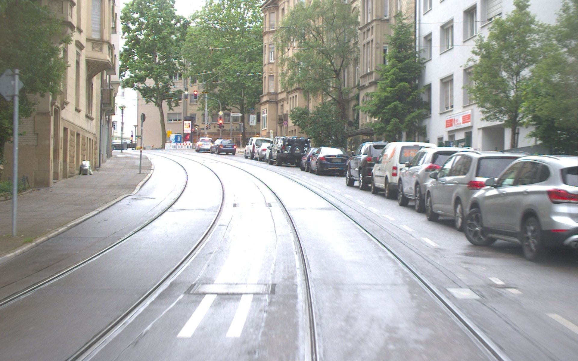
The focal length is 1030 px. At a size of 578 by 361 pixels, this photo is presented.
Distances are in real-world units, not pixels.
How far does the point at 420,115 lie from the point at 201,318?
1942 inches

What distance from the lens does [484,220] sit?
18.1 meters

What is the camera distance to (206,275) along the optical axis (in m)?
13.1

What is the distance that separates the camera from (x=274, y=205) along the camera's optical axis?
28217 millimetres

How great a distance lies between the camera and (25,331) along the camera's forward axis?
897 cm

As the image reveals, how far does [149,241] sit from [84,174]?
89.3 feet

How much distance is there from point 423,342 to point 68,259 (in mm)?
7613

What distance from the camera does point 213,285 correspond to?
12067mm

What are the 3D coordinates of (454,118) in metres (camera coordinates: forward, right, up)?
(54.99, 8.90, 3.08)

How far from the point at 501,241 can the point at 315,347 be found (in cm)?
1008

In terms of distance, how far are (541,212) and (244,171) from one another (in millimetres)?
36350

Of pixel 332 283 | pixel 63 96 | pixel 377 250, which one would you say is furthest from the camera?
pixel 63 96

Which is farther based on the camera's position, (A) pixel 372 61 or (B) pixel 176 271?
(A) pixel 372 61

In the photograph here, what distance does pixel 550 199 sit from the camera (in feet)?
49.8

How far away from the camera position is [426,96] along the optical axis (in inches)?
2322

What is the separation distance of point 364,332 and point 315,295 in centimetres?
220

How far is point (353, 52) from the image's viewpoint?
7493 cm

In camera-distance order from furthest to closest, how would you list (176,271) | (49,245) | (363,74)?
(363,74) > (49,245) > (176,271)

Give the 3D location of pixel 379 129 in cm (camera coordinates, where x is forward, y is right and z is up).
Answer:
(6697, 602, 305)

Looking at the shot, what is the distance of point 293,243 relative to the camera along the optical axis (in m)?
17.4

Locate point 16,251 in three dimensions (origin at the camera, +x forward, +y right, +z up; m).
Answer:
(15.82, -4.15, -1.14)

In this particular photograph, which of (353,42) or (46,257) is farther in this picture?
(353,42)

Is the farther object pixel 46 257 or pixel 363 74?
pixel 363 74
